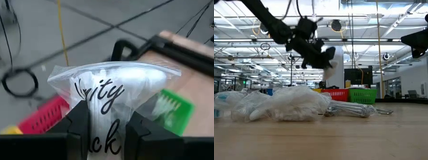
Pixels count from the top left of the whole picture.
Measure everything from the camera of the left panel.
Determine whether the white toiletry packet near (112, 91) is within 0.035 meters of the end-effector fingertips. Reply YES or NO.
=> YES
